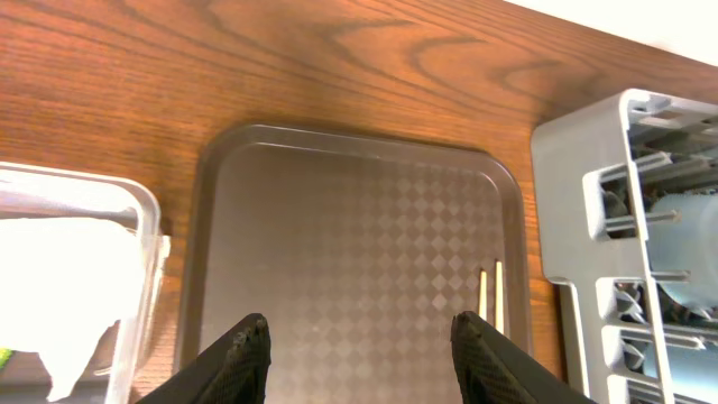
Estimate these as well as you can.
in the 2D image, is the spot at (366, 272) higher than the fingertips Yep
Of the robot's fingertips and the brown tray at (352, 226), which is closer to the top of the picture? The brown tray at (352, 226)
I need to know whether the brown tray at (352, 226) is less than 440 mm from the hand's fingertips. Yep
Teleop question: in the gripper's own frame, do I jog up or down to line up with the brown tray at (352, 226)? Down
